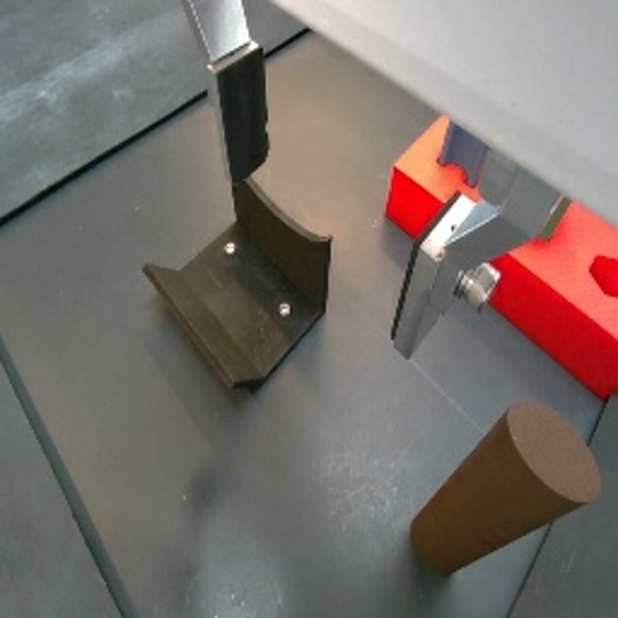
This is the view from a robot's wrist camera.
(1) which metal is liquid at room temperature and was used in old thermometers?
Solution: Mercury
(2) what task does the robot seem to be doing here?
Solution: Probably part handling or assembly, exact step unclear
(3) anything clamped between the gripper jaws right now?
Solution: No, jaws are open
(4) is the surface at (351, 187) behind the surface at (544, 283) depth-wise
Solution: yes
(5) Is the dark fixture located at (242, 302) further away from the camera than the surface at (80, 37)?
Solution: no
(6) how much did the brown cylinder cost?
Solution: Can't tell from a photo
